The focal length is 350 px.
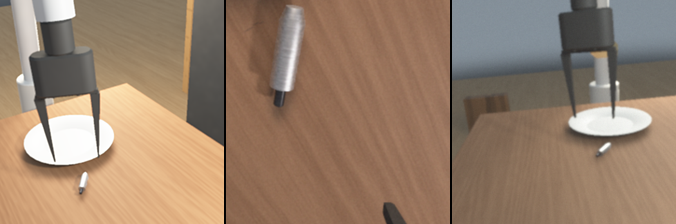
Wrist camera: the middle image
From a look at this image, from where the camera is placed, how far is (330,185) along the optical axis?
0.215 meters

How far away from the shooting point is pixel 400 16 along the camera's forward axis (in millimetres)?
174

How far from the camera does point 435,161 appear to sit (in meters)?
0.220

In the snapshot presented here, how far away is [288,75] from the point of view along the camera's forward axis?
0.165 meters

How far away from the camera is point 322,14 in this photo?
6.55 inches

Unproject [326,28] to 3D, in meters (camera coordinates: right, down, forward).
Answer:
(-0.006, -0.041, 0.170)

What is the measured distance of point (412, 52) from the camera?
7.26 inches

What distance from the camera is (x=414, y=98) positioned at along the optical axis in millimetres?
197

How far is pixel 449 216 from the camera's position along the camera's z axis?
0.799 ft

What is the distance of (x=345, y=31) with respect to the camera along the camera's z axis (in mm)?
172
